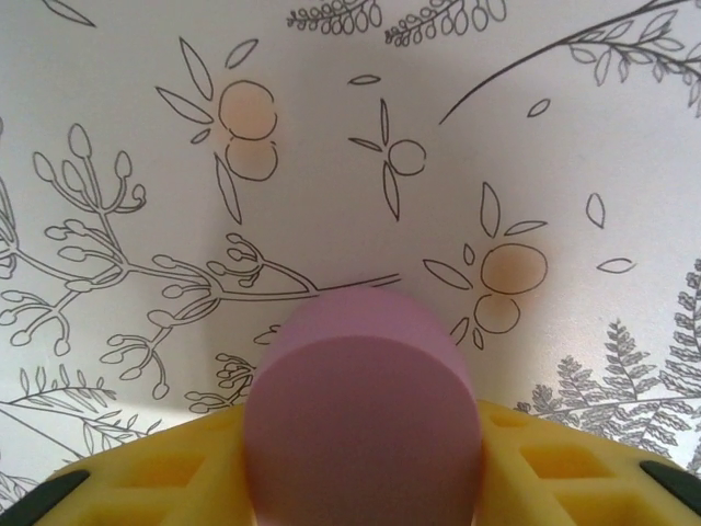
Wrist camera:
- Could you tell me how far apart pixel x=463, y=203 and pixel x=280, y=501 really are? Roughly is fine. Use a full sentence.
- The distance of pixel x=463, y=203 from pixel x=280, y=501 is about 61 mm.
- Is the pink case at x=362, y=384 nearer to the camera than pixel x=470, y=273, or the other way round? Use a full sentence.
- Comparing pixel x=470, y=273 and the pink case at x=362, y=384, the smaller distance from the camera belongs to the pink case at x=362, y=384.
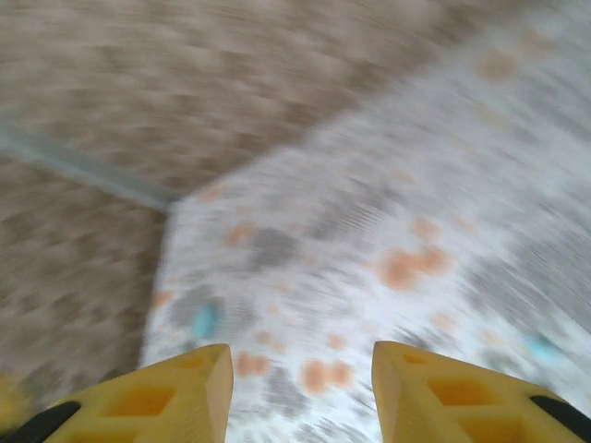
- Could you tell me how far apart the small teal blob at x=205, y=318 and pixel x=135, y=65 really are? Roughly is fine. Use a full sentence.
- The distance of the small teal blob at x=205, y=318 from pixel x=135, y=65 is about 450 mm.
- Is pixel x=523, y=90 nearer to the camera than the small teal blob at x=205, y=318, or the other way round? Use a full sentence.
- Comparing the small teal blob at x=205, y=318 and pixel x=523, y=90, the smaller distance from the camera belongs to pixel x=523, y=90.
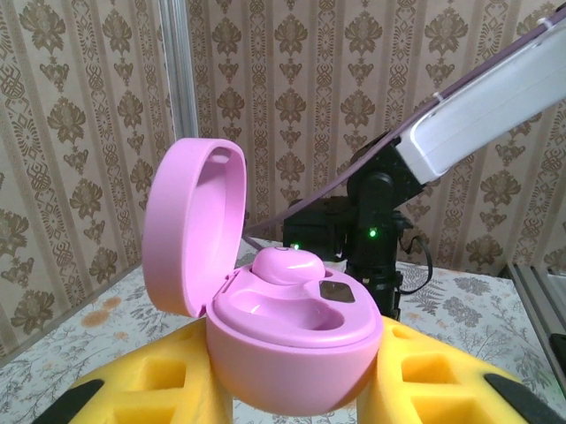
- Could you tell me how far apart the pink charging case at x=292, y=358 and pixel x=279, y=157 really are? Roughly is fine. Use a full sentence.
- The distance of the pink charging case at x=292, y=358 from pixel x=279, y=157 is about 726 mm.
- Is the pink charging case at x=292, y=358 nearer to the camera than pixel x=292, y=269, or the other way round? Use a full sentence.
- Comparing pixel x=292, y=269 and the pink charging case at x=292, y=358, the smaller distance from the camera belongs to the pink charging case at x=292, y=358.
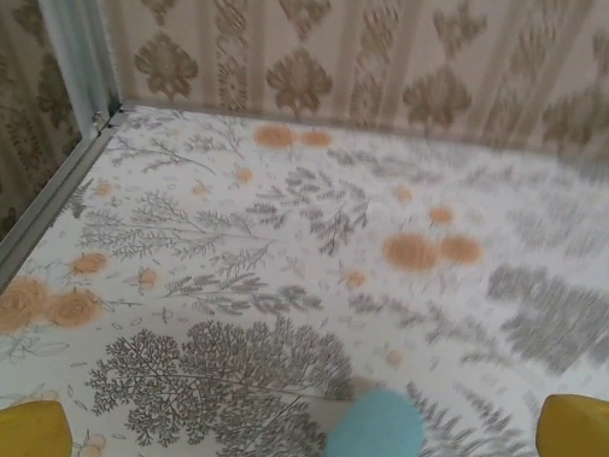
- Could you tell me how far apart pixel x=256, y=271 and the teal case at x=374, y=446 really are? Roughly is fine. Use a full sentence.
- The distance of pixel x=256, y=271 from the teal case at x=374, y=446 is about 150 mm.
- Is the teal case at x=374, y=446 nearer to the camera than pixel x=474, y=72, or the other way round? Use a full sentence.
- Comparing pixel x=474, y=72 and the teal case at x=374, y=446, the smaller distance from the camera belongs to the teal case at x=374, y=446.
